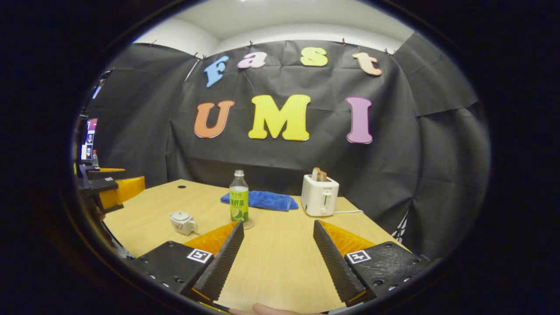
towel (x, y): (x=259, y=200)
the spot at pixel (x=271, y=180) depth from viewpoint: 79.0 centimeters
nearest pick (the spot at pixel (x=233, y=119), the spot at pixel (x=260, y=193)): the spot at pixel (x=260, y=193)
lidded teapot position in the image: (x=183, y=222)
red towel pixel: no red towel in this image
